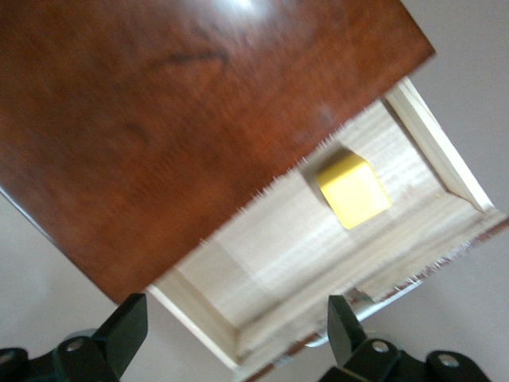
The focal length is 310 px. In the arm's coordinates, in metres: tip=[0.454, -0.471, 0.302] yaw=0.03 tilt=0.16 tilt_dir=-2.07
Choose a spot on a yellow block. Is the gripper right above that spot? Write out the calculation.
Yellow block: pixel (351, 186)
Where the gripper would land: (261, 212)
Gap right in the picture ~ 0.087 m
Gap up in the picture ~ 0.038 m
Picture right, in the arm's axes = (cos(yaw), sin(yaw)) = (cos(0.03), sin(0.03)) = (1.000, 0.030)
Picture up, in the arm's axes = (-sin(yaw), cos(yaw)) = (-0.030, 1.000)
Move = gap right * picture right + gap up * picture up = 0.087 * (1.000, 0.030) + 0.038 * (-0.030, 1.000) = (0.086, 0.041) m
New position = tip + move = (0.454, -0.471) + (0.086, 0.041) = (0.540, -0.430) m
Distance to move = sqrt(0.086**2 + 0.041**2) = 0.095 m
Lined up (within 0.02 m)? 0.095 >= 0.02, so no
